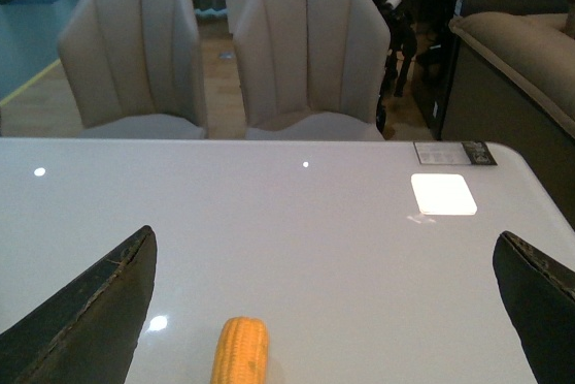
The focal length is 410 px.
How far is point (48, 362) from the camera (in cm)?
6.2
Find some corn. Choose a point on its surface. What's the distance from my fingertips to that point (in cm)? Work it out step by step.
Where the fingertips would meet: at (323, 243), depth ≈ 10.0 cm
Corn: at (240, 357), depth ≈ 36.2 cm
Forward = object depth − fingertip depth = 36.2 − 10.0 = 26.2 cm
Right of the fingertips ≈ -5.3 cm
Down from the fingertips ≈ 16.0 cm
Distance = √(forward² + right² + down²) = √(26.2² + (-5.3)² + 16.0²) = 31.2 cm
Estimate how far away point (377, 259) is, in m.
0.553
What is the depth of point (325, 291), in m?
0.507
